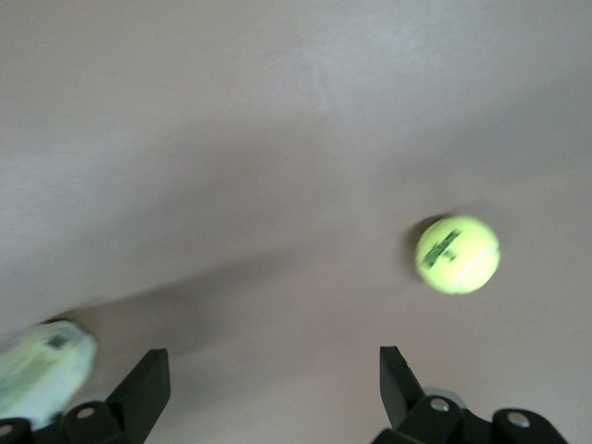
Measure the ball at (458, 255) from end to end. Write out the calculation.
Real span: about 7.0 cm
Opposite edges: (458, 215), (458, 293)
Span in pixels = 293 - 215 = 78 px
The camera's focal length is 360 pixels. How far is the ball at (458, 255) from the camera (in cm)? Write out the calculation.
Depth = focal length * real span / span in pixels = 360 * 7.0 / 78 = 32.3 cm
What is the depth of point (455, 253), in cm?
30.8
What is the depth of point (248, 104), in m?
0.312
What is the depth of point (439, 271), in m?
0.315
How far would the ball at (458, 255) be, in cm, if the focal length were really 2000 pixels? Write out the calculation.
Depth = focal length * real span / span in pixels = 2000 * 7.0 / 78 = 179.5 cm
